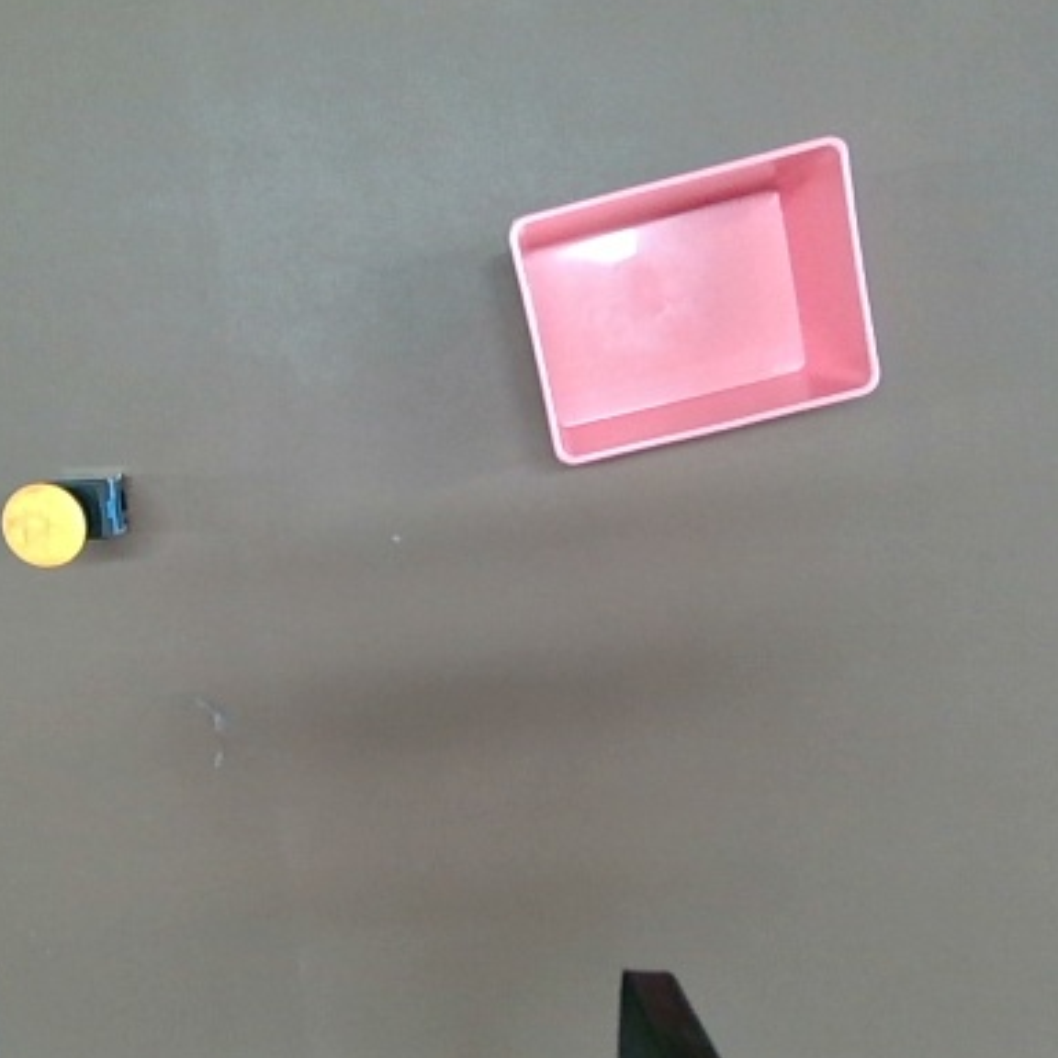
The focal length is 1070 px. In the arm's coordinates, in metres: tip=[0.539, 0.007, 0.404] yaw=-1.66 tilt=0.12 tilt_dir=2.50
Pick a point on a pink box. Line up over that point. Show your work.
Pink box: pixel (695, 301)
Going straight down, the gripper lands at: (407, 555)
Error right in the image ≈ 0.142 m
Error up in the image ≈ 0.128 m
Image right, in the arm's axes = (cos(yaw), sin(yaw)) = (cos(-1.66), sin(-1.66)) = (-0.089, -0.996)
Image up, in the arm's axes = (-sin(yaw), cos(yaw)) = (0.996, -0.089)
Move = error right × image right + error up × image up = 0.142 × (-0.089, -0.996) + 0.128 × (0.996, -0.089) = (0.115, -0.153) m
Target = tip + move = (0.539, 0.007) + (0.115, -0.153) = (0.654, -0.146) m
Length of the move = √(0.115² + (-0.153)²) = 0.191 m
Lined up to begin with (within 0.02 m)? 0.191 ≥ 0.02, so no
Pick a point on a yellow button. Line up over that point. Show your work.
Yellow button: pixel (39, 522)
Going straight down, the gripper lands at: (407, 555)
Error right in the image ≈ -0.167 m
Error up in the image ≈ 0.029 m
Image right, in the arm's axes = (cos(yaw), sin(yaw)) = (cos(-1.66), sin(-1.66)) = (-0.089, -0.996)
Image up, in the arm's axes = (-sin(yaw), cos(yaw)) = (0.996, -0.089)
Move = error right × image right + error up × image up = -0.167 × (-0.089, -0.996) + 0.029 × (0.996, -0.089) = (0.044, 0.164) m
Target = tip + move = (0.539, 0.007) + (0.044, 0.164) = (0.583, 0.171) m
Length of the move = √(0.044² + 0.164²) = 0.170 m
Lined up to begin with (within 0.02 m)? 0.170 ≥ 0.02, so no
